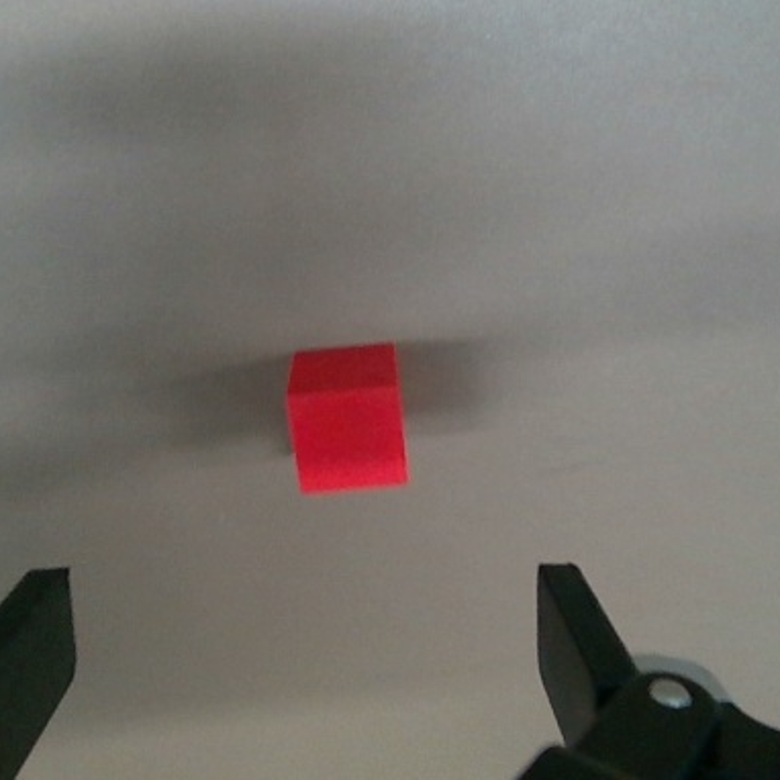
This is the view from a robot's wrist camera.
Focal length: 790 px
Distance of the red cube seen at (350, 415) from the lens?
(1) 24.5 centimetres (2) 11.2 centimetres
1
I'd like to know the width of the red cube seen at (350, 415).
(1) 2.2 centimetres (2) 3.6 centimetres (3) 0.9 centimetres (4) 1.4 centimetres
2
